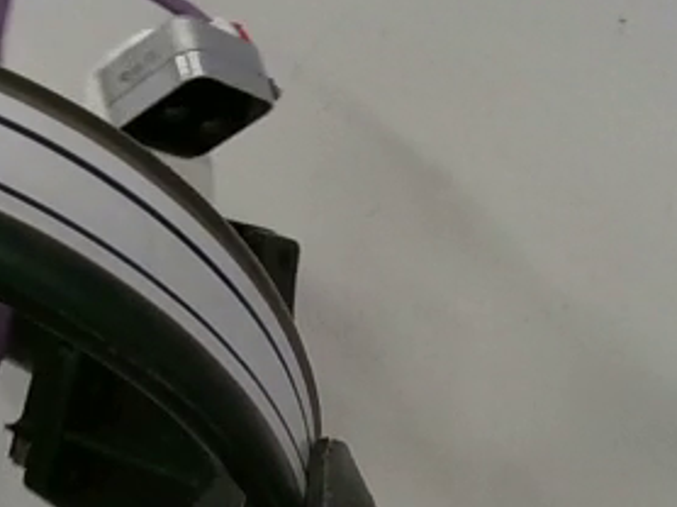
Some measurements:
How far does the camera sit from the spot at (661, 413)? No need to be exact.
0.45 m
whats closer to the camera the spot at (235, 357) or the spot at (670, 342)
the spot at (235, 357)
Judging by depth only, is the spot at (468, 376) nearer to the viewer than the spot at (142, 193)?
no
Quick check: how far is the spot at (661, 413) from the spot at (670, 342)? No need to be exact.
0.04 m
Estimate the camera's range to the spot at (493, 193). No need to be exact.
0.53 m
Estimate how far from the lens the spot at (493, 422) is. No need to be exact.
0.47 m
